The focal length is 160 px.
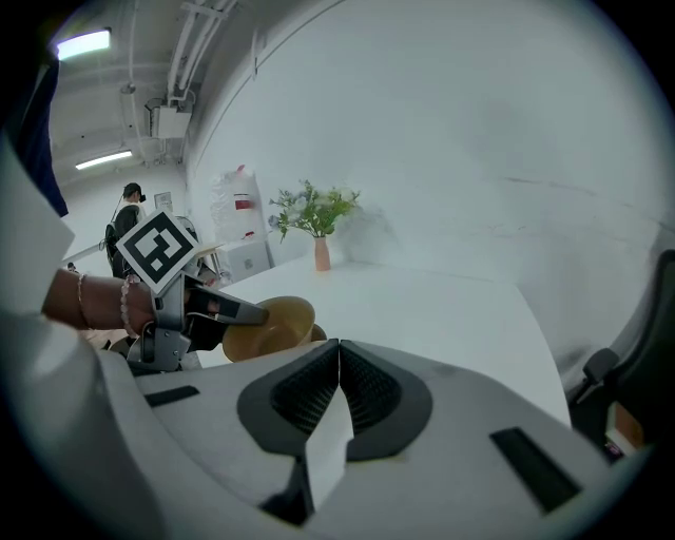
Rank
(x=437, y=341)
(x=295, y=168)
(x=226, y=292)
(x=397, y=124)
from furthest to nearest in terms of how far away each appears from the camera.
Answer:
(x=295, y=168)
(x=226, y=292)
(x=397, y=124)
(x=437, y=341)

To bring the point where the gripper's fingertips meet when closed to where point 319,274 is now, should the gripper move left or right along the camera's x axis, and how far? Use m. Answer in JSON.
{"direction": "left", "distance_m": 0.069}

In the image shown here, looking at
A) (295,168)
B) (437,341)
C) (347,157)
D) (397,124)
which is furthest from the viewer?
(295,168)

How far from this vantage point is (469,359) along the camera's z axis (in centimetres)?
19.5

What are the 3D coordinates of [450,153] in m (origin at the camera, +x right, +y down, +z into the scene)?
(0.321, -0.323, 0.348)

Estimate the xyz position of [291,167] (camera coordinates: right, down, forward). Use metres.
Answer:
(-0.248, -0.507, 0.728)

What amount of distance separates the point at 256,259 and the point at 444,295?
3.582ft

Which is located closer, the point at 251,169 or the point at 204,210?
the point at 251,169

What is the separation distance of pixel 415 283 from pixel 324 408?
0.436 m

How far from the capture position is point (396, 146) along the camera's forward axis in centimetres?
43.1

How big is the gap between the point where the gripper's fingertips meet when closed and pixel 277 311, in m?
0.130

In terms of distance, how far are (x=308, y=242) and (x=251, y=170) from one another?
2.452 ft

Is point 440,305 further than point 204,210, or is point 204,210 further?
point 204,210

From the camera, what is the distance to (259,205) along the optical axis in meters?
1.012

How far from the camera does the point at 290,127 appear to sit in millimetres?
643

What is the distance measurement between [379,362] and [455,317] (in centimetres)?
31.7

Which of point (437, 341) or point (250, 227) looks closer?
point (437, 341)

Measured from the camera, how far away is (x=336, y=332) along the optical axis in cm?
30.0

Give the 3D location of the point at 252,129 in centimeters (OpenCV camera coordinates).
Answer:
(-61.1, -95.6, 82.9)

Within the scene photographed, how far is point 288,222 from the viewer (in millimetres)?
508

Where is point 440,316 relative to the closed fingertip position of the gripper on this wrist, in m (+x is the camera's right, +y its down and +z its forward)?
(0.225, 0.059, 0.196)

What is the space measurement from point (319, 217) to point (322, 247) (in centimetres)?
11.7

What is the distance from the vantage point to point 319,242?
0.586 meters

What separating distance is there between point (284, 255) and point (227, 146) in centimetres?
130.7

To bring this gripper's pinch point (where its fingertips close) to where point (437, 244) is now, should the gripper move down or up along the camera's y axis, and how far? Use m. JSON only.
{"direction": "up", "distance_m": 0.121}

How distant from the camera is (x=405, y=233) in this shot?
518mm

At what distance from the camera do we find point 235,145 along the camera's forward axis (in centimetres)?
102.2
